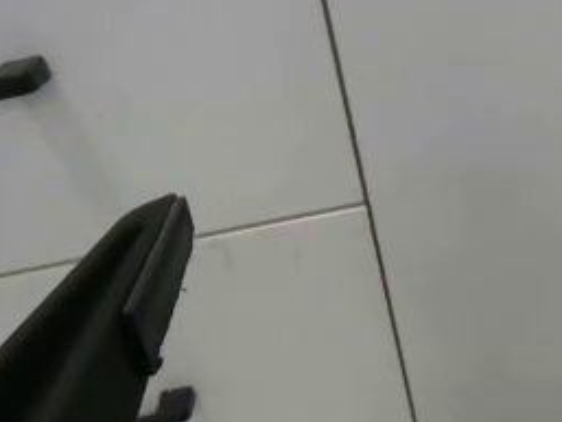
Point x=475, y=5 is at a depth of 35 centimetres.
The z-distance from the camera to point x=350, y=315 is 45 centimetres.
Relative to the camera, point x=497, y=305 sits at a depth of 44 centimetres.
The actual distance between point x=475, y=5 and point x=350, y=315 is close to 20 centimetres.
